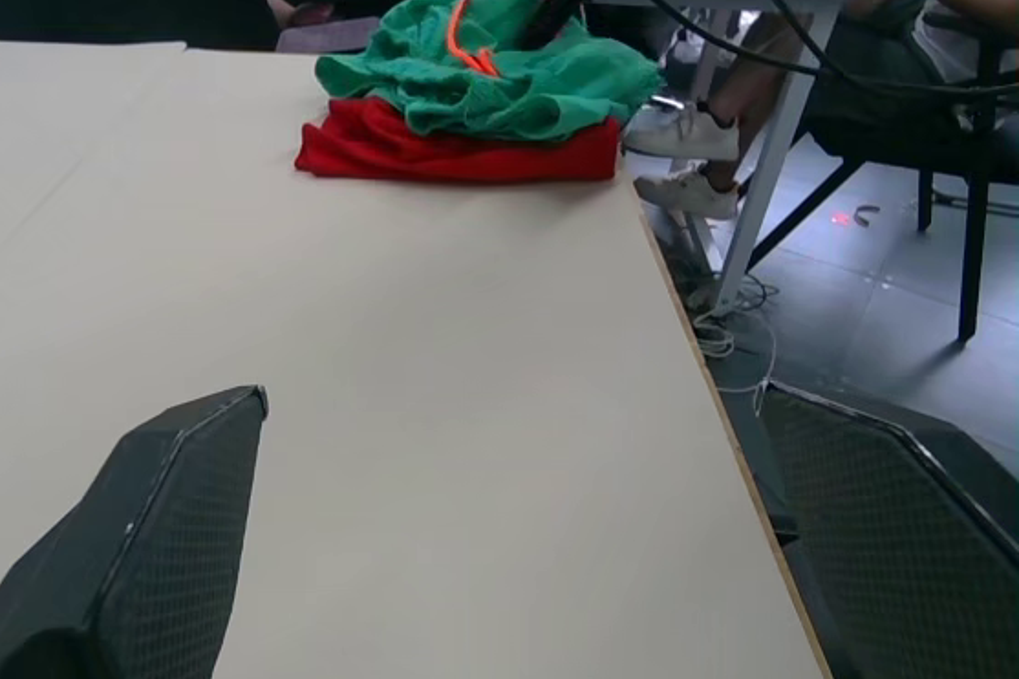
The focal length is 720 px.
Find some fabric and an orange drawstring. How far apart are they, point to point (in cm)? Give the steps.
Fabric: at (363, 140), depth ≈ 51.3 cm
Orange drawstring: at (480, 61), depth ≈ 51.6 cm
Difference in the image plane ≈ 10.2 cm
Depth difference = 51.6 − 51.3 = 0.3 cm
Distance = √(difference in the image plane² + depth difference²) = √(10.2² + 0.3²) = 10.2 cm
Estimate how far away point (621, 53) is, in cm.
53.1
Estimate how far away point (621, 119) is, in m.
0.484
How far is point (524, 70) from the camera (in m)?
0.516
